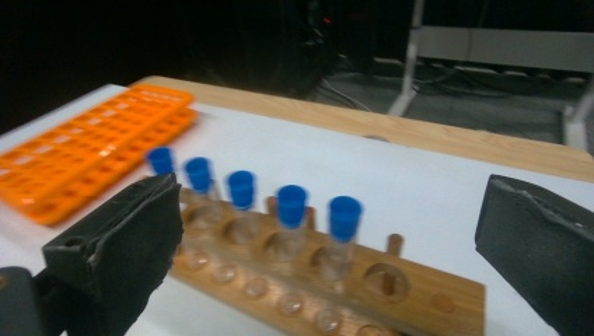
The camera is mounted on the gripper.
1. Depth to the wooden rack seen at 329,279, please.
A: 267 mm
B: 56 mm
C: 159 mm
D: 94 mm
C
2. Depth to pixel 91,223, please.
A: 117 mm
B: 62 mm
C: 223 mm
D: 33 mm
B
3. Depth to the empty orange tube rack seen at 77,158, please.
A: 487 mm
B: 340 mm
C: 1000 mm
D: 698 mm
B
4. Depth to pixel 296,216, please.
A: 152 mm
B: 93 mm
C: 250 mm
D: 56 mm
A
